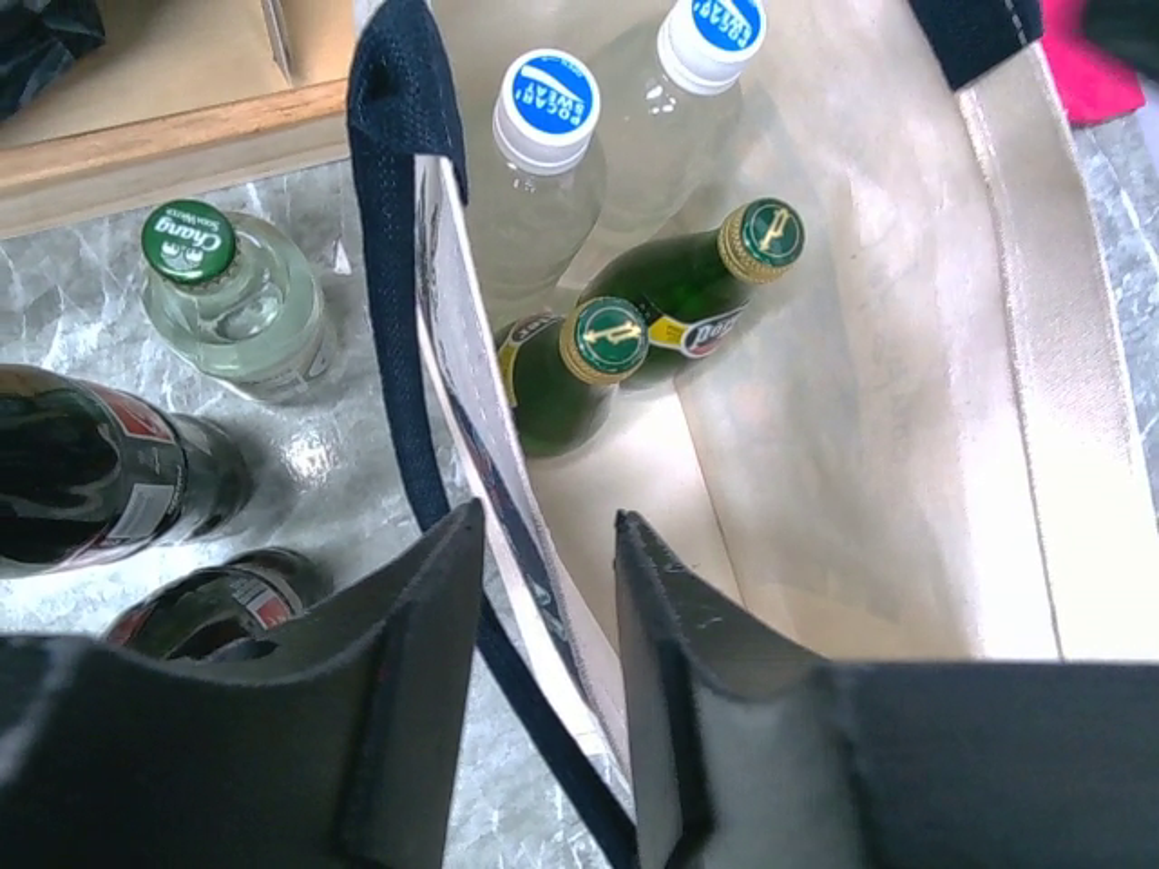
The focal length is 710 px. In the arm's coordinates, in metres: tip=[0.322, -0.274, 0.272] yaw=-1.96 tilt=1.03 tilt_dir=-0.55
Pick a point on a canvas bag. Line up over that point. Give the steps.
Canvas bag: at (902, 471)
Going straight down, the gripper lands at: (444, 525)
Offset right in the picture ≈ 0.160 m
Offset up in the picture ≈ 0.023 m
Picture right, in the arm's axes = (cos(yaw), sin(yaw)) = (cos(-1.96), sin(-1.96)) = (-0.379, -0.925)
Picture up, in the arm's axes = (-sin(yaw), cos(yaw)) = (0.925, -0.379)
Move = offset right × picture right + offset up × picture up = 0.160 × (-0.379, -0.925) + 0.023 × (0.925, -0.379) = (-0.039, -0.157) m
New position = tip + move = (0.322, -0.274) + (-0.039, -0.157) = (0.283, -0.431) m
Length of the move = √((-0.039)² + (-0.157)²) = 0.162 m
Lined up before moving (within 0.02 m)? 0.162 ≥ 0.02, so no
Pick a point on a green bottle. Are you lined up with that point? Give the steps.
Green bottle: at (565, 366)
Going straight down, the gripper lands at: (444, 525)
Offset right in the picture ≈ 0.027 m
Offset up in the picture ≈ 0.056 m
Picture right, in the arm's axes = (cos(yaw), sin(yaw)) = (cos(-1.96), sin(-1.96)) = (-0.379, -0.925)
Picture up, in the arm's axes = (-sin(yaw), cos(yaw)) = (0.925, -0.379)
Move = offset right × picture right + offset up × picture up = 0.027 × (-0.379, -0.925) + 0.056 × (0.925, -0.379) = (0.042, -0.046) m
New position = tip + move = (0.322, -0.274) + (0.042, -0.046) = (0.364, -0.320) m
Length of the move = √(0.042² + (-0.046)²) = 0.062 m
Lined up (within 0.02 m)? 0.062 ≥ 0.02, so no
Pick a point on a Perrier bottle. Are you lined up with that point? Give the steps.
Perrier bottle: at (690, 285)
Going straight down, the gripper lands at: (444, 525)
Offset right in the picture ≈ 0.080 m
Offset up in the picture ≈ 0.097 m
Picture right, in the arm's axes = (cos(yaw), sin(yaw)) = (cos(-1.96), sin(-1.96)) = (-0.379, -0.925)
Picture up, in the arm's axes = (-sin(yaw), cos(yaw)) = (0.925, -0.379)
Move = offset right × picture right + offset up × picture up = 0.080 × (-0.379, -0.925) + 0.097 × (0.925, -0.379) = (0.059, -0.111) m
New position = tip + move = (0.322, -0.274) + (0.059, -0.111) = (0.381, -0.385) m
Length of the move = √(0.059² + (-0.111)²) = 0.126 m
Lined up (within 0.02 m)? 0.126 ≥ 0.02, so no
